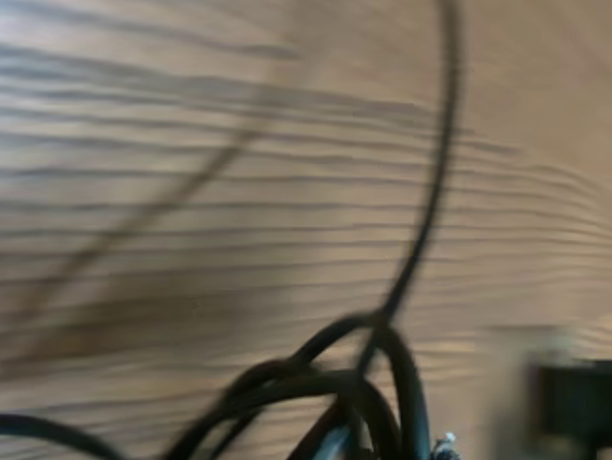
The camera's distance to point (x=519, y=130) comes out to thirty-seven centimetres.
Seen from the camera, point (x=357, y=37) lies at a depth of twenty-six centimetres.
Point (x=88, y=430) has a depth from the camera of twenty-one centimetres.
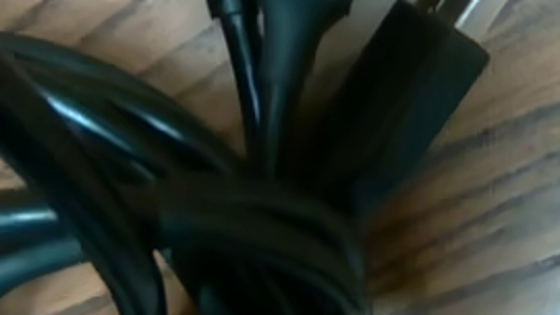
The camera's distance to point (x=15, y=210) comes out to seven centimetres.
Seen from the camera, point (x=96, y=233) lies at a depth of seven centimetres.
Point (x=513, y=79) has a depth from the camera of nine centimetres.
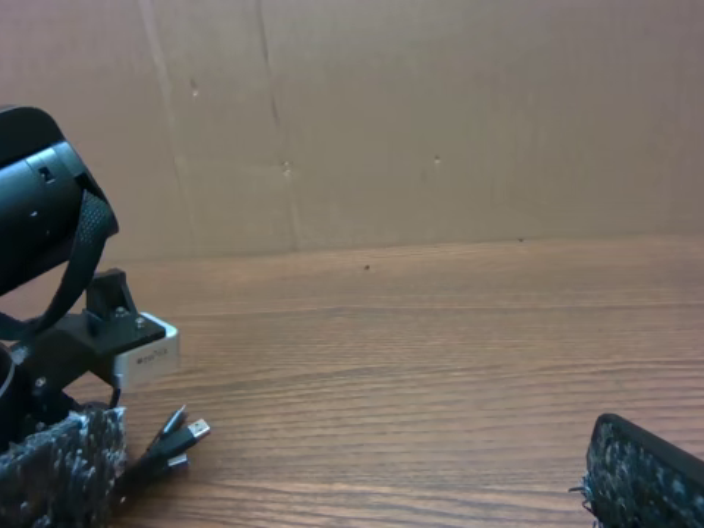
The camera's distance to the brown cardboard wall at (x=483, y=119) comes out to fifty-five centimetres.
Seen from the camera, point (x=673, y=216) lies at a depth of fifty-seven centimetres.
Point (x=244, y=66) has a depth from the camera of fifty-six centimetres.
